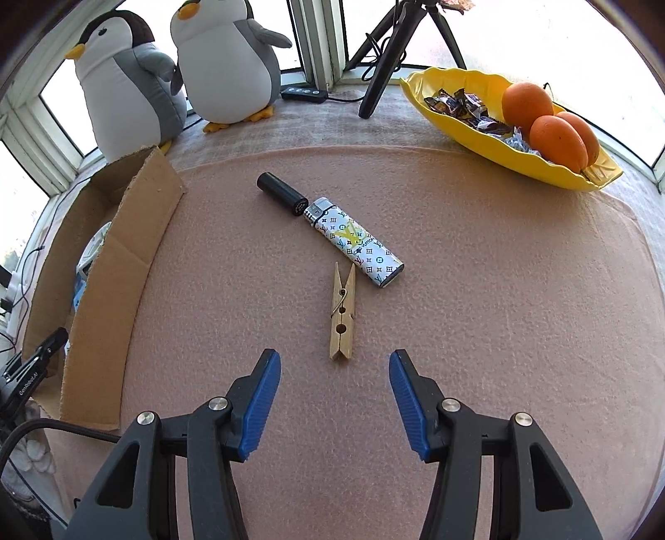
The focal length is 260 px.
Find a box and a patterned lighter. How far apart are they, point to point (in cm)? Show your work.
Box: at (137, 192), depth: about 15.7 cm
Patterned lighter: at (365, 252), depth: about 16.3 cm
Difference in the image plane: about 19.4 cm
Depth difference = 16.3 - 15.7 = 0.6 cm
Straight-line distance = sqrt(difference in the image plane^2 + depth difference^2) = sqrt(19.4^2 + 0.6^2) = 19.4 cm
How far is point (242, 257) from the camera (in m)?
0.184
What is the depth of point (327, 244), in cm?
18.1
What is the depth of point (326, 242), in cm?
18.1
